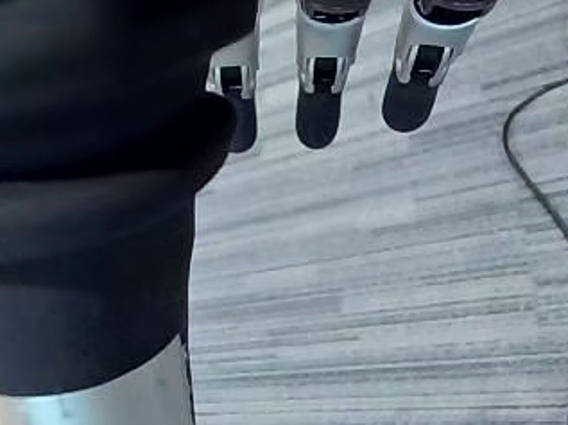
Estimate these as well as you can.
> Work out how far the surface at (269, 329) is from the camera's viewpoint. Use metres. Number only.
0.791
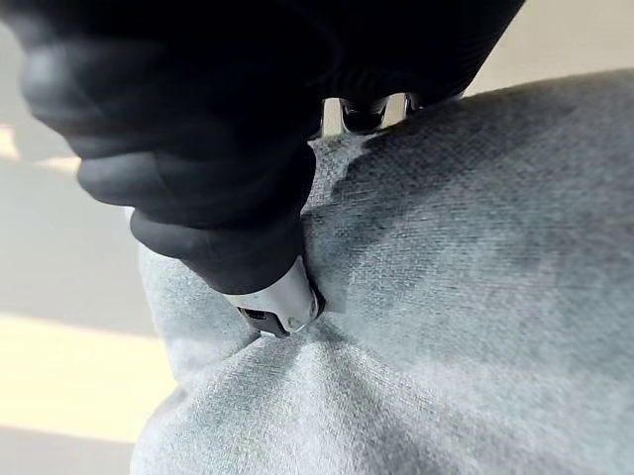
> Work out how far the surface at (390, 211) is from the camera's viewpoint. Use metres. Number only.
0.081
